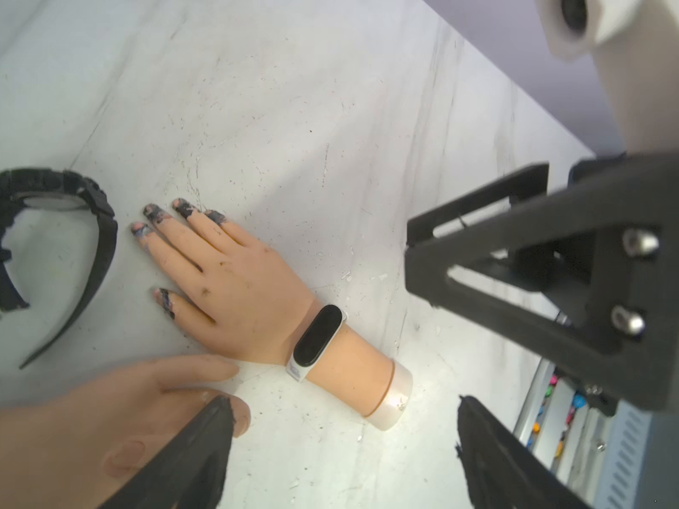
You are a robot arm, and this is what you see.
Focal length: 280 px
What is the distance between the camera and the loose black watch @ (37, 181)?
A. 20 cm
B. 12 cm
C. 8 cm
A

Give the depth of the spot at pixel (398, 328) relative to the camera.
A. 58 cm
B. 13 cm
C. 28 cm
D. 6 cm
C

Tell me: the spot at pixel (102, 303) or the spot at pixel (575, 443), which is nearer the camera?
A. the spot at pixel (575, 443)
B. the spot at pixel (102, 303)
B

